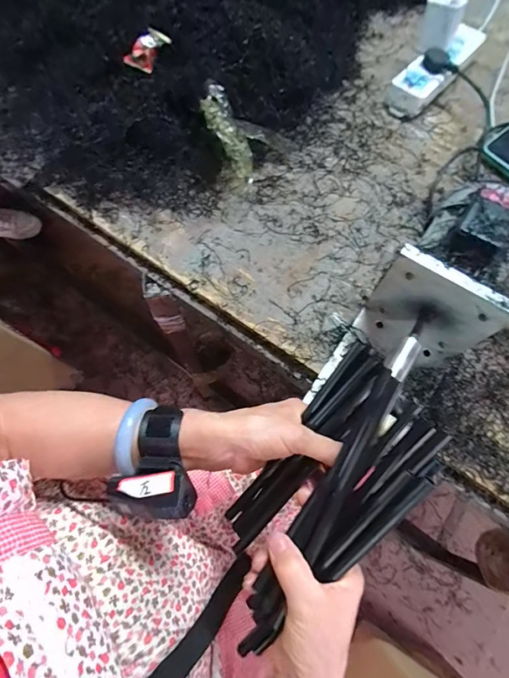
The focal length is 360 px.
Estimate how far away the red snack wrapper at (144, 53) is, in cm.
48.8
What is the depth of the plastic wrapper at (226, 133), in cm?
47.0
